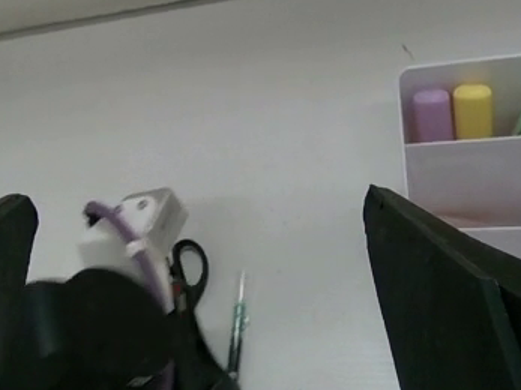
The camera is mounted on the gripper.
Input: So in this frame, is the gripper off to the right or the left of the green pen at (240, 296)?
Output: Left.
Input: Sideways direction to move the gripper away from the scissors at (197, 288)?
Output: Right.
